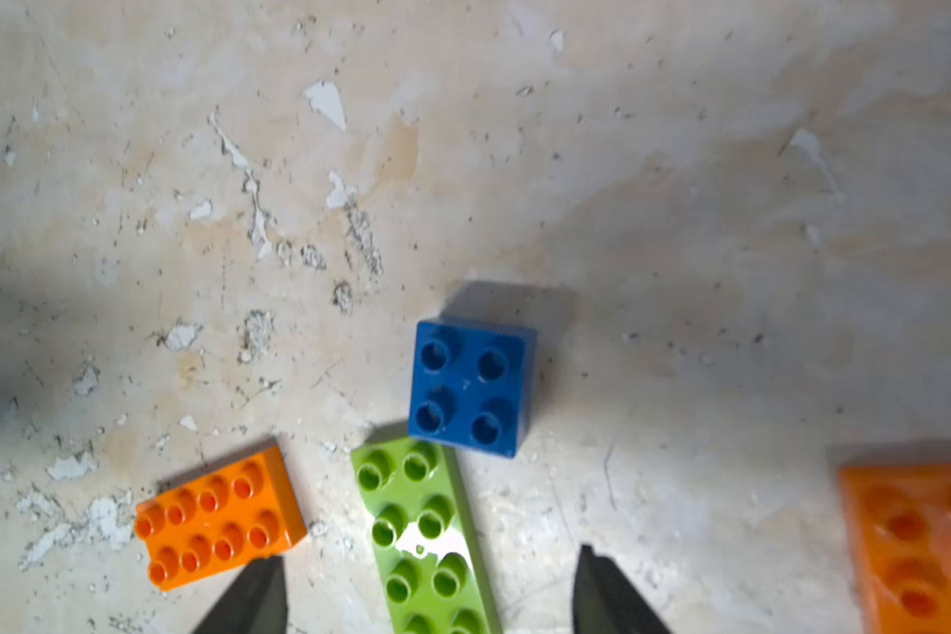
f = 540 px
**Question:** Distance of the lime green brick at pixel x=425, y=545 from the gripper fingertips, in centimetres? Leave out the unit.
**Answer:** 7.4

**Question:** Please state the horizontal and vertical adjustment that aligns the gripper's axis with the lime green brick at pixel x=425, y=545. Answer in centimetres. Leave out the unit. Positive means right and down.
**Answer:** 0.4, 5.3

